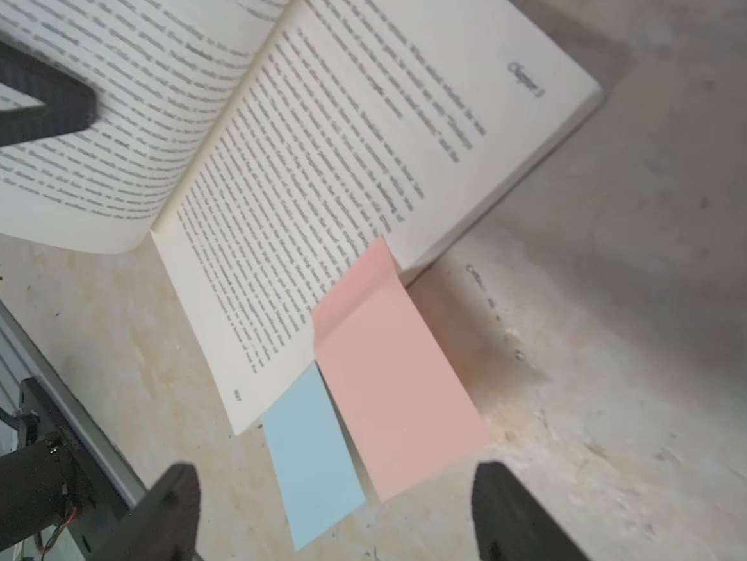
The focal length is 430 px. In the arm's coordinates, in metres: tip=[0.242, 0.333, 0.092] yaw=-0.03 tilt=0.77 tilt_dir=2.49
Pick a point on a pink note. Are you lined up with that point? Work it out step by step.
Pink note: pixel (398, 382)
Going straight down, the gripper lands at: (449, 377)
Error right in the picture ≈ -0.019 m
Error up in the picture ≈ -0.007 m
Picture right, in the arm's axes = (cos(yaw), sin(yaw)) = (cos(-0.03), sin(-0.03)) = (1.000, -0.030)
Picture up, in the arm's axes = (-sin(yaw), cos(yaw)) = (0.030, 1.000)
Move = error right × picture right + error up × picture up = -0.019 × (1.000, -0.030) + (-0.007) × (0.030, 1.000) = (-0.019, -0.006) m
New position = tip + move = (0.242, 0.333) + (-0.019, -0.006) = (0.223, 0.327) m
Length of the move = √((-0.019)² + (-0.006)²) = 0.01992 m
Lined up (within 0.02 m)? 0.01992 < 0.02, so yes
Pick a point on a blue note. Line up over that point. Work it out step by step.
Blue note: pixel (316, 461)
Going straight down, the gripper lands at: (449, 377)
Error right in the picture ≈ -0.064 m
Error up in the picture ≈ -0.054 m
Picture right, in the arm's axes = (cos(yaw), sin(yaw)) = (cos(-0.03), sin(-0.03)) = (1.000, -0.030)
Picture up, in the arm's axes = (-sin(yaw), cos(yaw)) = (0.030, 1.000)
Move = error right × picture right + error up × picture up = -0.064 × (1.000, -0.030) + (-0.054) × (0.030, 1.000) = (-0.066, -0.052) m
New position = tip + move = (0.242, 0.333) + (-0.066, -0.052) = (0.176, 0.281) m
Length of the move = √((-0.066)² + (-0.052)²) = 0.084 m
Lined up before the move (within 0.02 m)? 0.084 ≥ 0.02, so no
